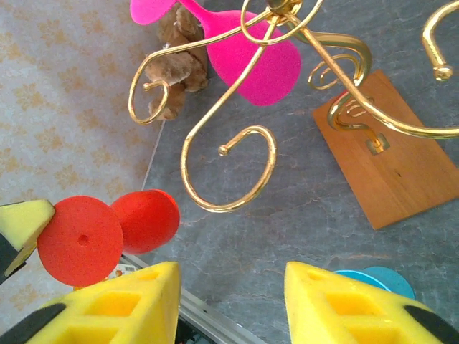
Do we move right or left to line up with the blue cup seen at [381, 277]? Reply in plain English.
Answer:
My answer: right.
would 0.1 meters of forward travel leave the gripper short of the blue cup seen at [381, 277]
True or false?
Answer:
True
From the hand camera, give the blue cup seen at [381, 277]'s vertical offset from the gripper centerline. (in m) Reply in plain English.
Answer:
Offset is 0.218 meters down.
